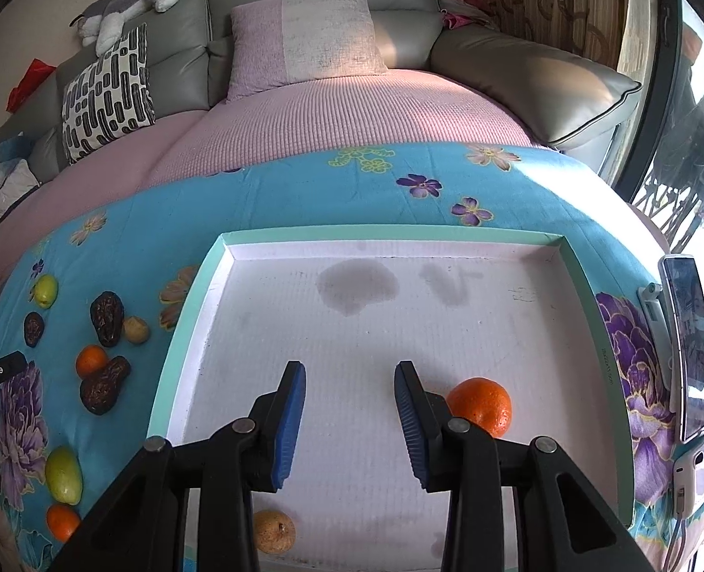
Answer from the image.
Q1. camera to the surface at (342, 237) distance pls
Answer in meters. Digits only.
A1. 0.228

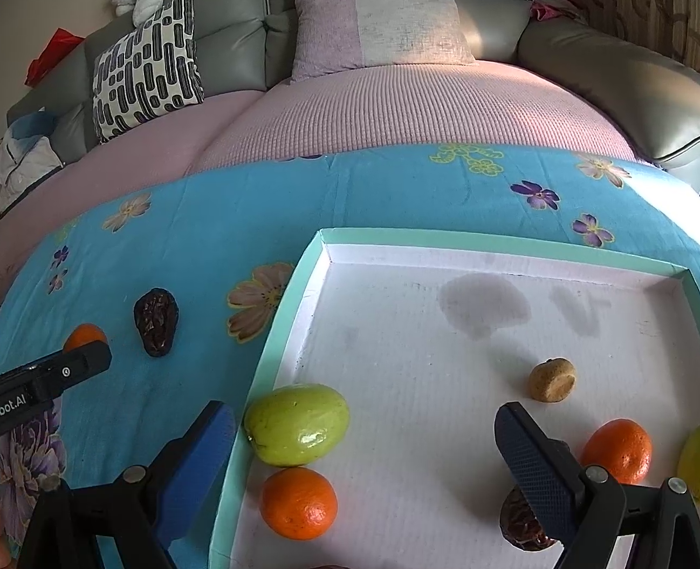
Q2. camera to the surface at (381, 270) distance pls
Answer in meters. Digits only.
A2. 0.229

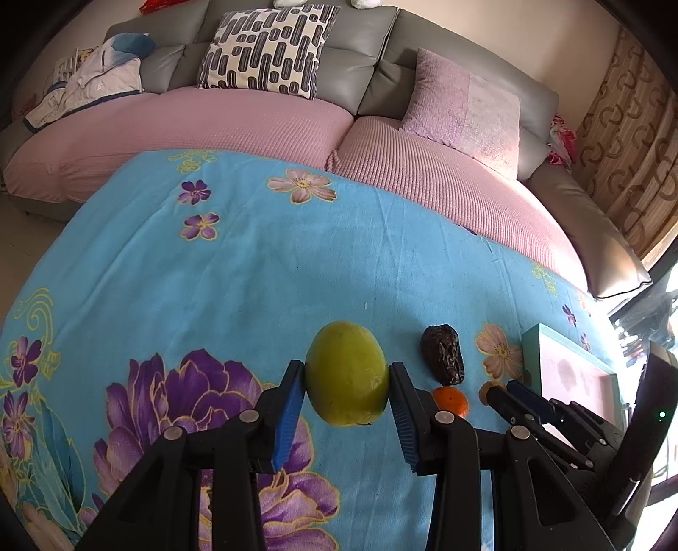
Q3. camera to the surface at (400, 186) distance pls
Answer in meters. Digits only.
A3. 0.414

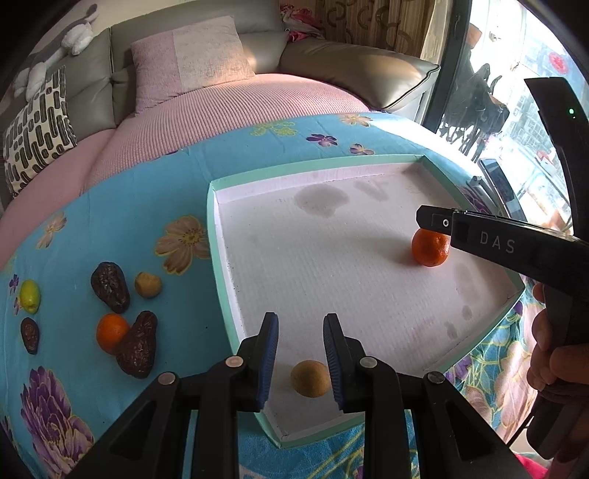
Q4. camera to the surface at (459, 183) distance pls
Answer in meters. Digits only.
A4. 0.286

